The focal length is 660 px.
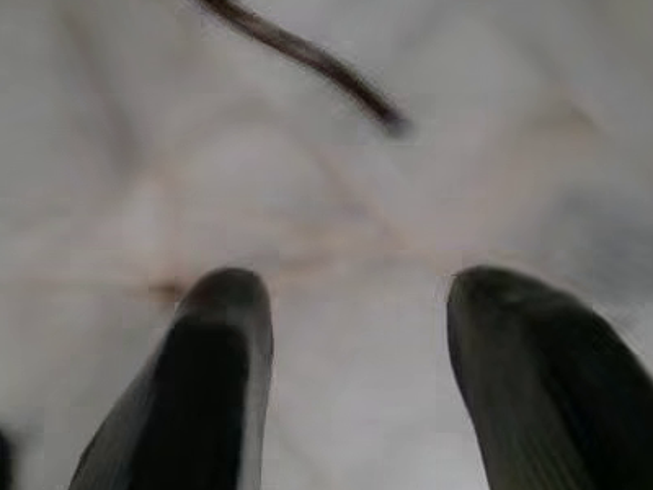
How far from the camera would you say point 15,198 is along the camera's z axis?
30.30 inches

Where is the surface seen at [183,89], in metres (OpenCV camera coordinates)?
(-0.176, -0.191, 0.806)

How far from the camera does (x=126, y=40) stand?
2.704 ft

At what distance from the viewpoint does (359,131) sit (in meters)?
0.795

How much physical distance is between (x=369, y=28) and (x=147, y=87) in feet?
0.942

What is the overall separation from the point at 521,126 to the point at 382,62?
186 millimetres

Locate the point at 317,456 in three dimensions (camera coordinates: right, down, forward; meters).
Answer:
(-0.009, 0.214, 0.658)

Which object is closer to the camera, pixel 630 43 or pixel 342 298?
pixel 342 298

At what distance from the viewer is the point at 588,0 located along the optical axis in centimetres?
87.0

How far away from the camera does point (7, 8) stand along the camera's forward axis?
2.731 ft

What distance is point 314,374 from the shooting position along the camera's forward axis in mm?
677

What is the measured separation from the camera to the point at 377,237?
74.1 centimetres

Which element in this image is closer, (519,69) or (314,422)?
(314,422)

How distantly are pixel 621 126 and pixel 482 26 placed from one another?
0.687ft

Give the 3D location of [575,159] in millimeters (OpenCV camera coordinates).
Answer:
(299, -102, 819)

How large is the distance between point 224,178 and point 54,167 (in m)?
0.211

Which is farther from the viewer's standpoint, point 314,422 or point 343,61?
point 343,61

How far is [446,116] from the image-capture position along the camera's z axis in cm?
81.6

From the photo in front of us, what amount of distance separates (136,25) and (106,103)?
11.2 centimetres

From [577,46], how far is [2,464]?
821 millimetres

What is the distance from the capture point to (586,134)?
0.828 m
